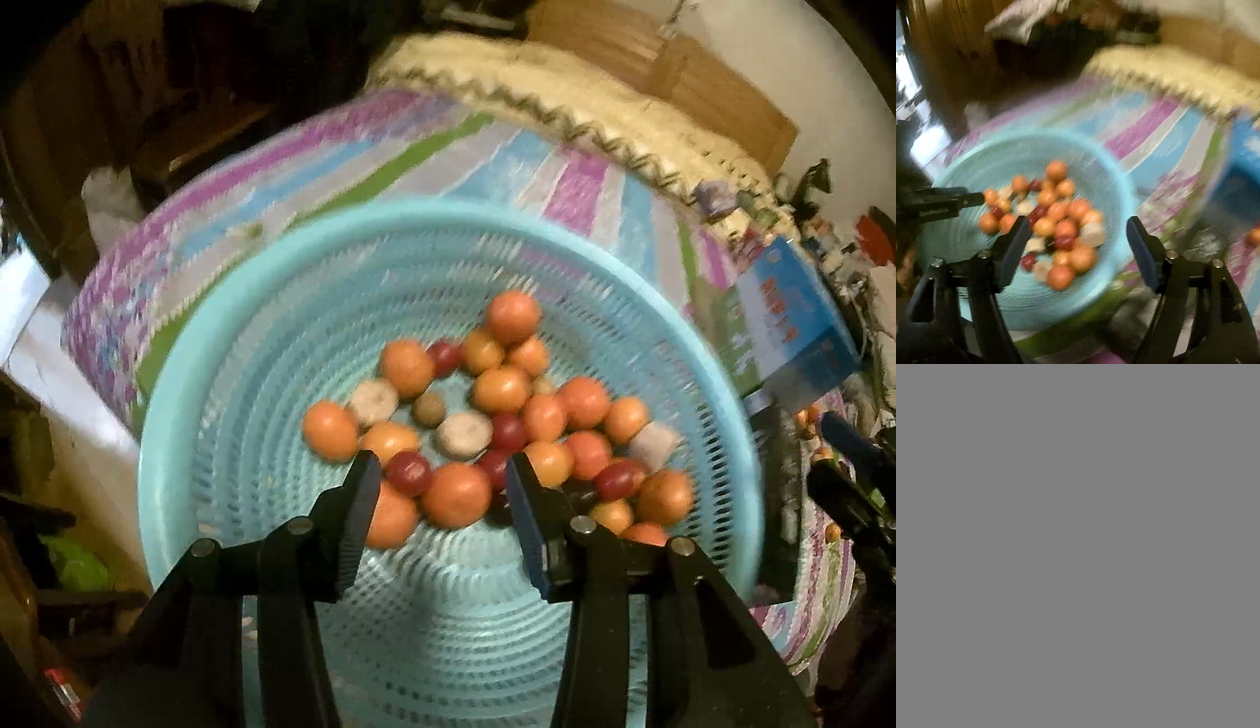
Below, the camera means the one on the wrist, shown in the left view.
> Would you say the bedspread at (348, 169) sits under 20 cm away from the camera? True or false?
false
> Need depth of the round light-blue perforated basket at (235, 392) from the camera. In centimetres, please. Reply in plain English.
I'd say 15 cm.
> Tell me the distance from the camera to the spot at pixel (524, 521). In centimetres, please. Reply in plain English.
9 cm.
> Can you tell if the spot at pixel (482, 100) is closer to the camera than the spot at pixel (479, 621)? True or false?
false
